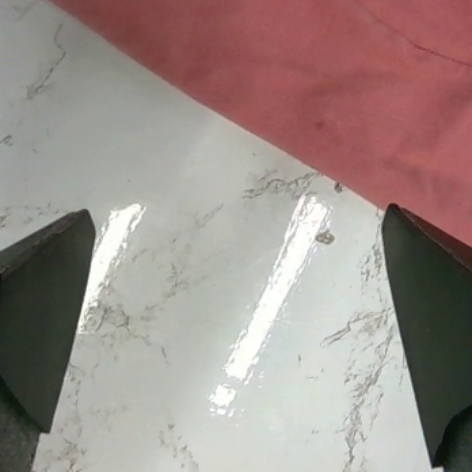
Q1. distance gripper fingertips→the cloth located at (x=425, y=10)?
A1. approximately 6.1 inches

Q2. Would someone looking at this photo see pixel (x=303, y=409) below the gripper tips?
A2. yes

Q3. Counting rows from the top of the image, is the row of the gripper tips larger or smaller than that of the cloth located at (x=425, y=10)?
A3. larger

